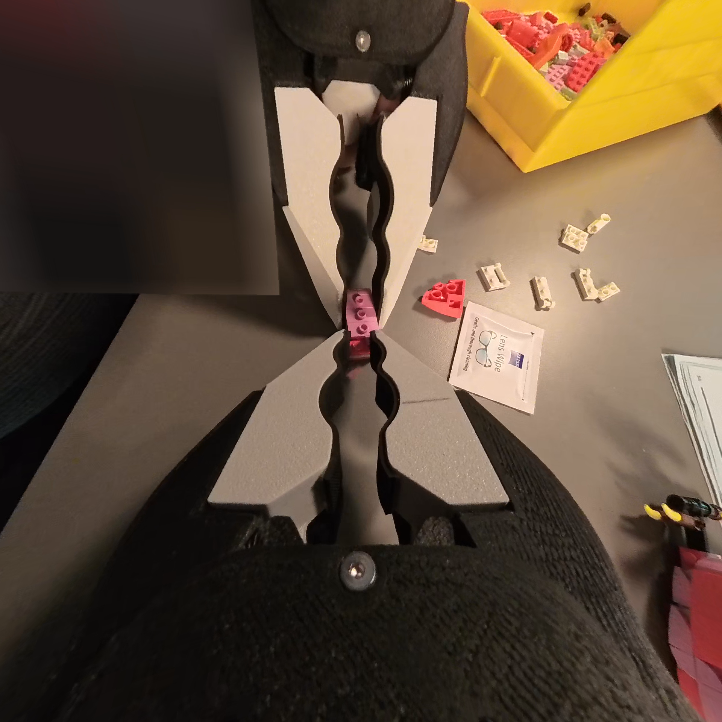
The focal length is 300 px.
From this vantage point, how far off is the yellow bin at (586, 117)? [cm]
19.8cm.

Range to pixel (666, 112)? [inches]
10.0in.

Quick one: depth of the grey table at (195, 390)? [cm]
14.7cm.

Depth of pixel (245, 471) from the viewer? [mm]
71mm.

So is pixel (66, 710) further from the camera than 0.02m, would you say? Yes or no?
Yes.

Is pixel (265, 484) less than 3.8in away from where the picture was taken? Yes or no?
Yes.

